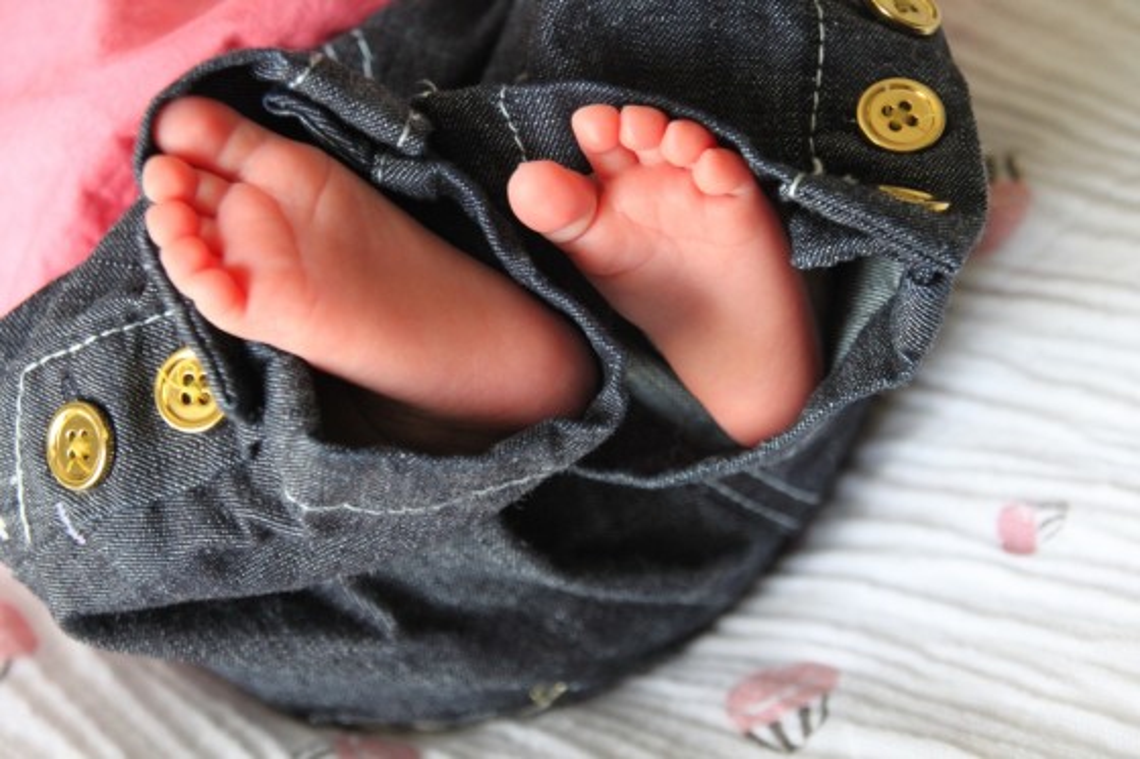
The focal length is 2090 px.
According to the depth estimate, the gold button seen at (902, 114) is 12.8 inches from the camera.
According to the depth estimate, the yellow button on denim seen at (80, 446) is 12.6 inches from the camera.
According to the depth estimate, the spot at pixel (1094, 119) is 15.2 inches from the camera.
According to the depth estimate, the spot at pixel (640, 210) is 12.5 inches from the camera.
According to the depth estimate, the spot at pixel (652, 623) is 14.7 inches from the camera.
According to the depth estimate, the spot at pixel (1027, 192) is 15.1 inches from the camera.
